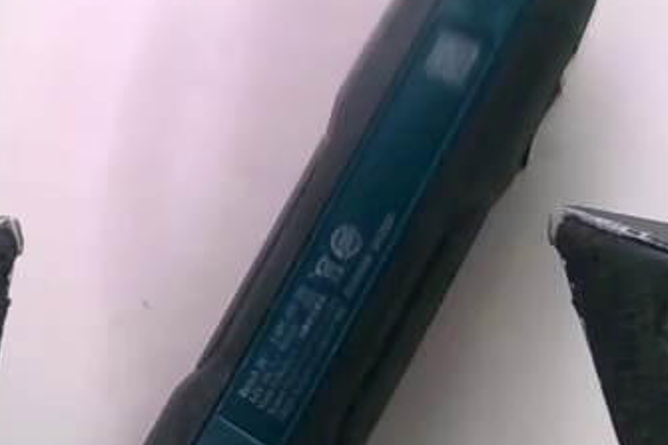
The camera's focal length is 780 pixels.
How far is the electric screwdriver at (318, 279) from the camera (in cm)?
13.7
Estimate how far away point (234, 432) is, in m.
0.134
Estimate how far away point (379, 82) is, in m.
0.142
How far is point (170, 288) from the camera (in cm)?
18.3
